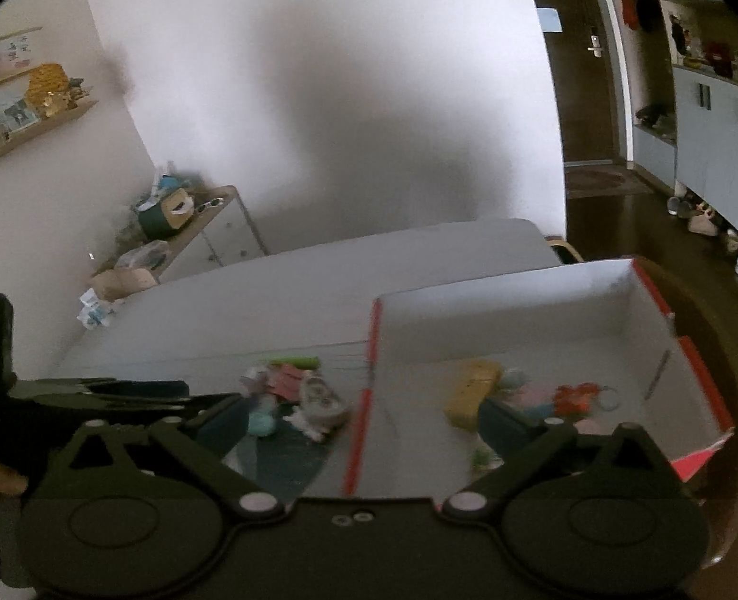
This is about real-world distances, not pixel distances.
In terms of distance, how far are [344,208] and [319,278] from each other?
28.59 inches

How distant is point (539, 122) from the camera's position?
988mm

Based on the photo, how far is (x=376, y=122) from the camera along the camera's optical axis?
3.494 feet

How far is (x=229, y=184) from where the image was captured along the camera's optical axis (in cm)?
123.5

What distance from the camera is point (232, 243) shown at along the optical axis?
1.199 metres

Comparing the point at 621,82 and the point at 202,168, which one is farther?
the point at 621,82

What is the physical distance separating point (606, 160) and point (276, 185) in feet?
7.398

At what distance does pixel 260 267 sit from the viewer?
27.93 inches

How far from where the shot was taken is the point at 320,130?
43.14 inches

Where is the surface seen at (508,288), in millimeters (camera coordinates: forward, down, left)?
(327, -12, -132)

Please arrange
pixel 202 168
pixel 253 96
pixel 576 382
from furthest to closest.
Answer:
pixel 202 168
pixel 253 96
pixel 576 382

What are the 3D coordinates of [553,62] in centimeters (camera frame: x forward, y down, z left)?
(168.7, -152.8, -116.7)

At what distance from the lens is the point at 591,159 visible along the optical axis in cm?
205.2

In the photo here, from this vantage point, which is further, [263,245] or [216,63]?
[263,245]

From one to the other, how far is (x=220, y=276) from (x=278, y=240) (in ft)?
2.170

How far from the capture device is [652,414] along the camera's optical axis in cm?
25.0

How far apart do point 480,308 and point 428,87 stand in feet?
3.036

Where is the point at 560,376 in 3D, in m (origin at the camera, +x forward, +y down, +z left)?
(0.320, 0.073, -0.192)

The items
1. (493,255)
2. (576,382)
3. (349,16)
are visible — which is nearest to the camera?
(576,382)

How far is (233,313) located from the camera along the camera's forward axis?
0.607 m

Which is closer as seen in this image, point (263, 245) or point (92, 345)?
point (92, 345)

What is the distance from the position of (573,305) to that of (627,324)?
7.2 centimetres

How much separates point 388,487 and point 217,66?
4.195 ft
